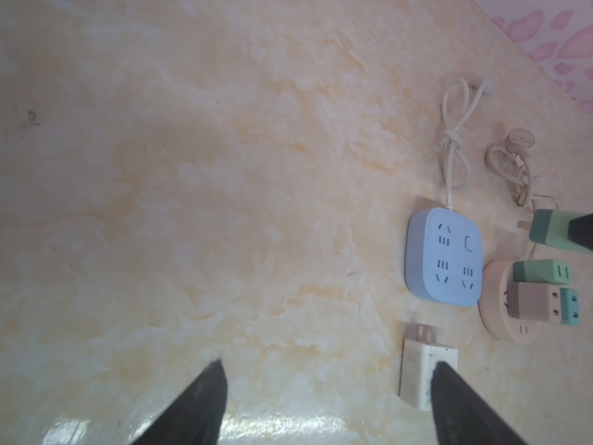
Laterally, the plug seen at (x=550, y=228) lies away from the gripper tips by 18 cm to the right.
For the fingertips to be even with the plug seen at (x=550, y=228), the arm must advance 12 cm.
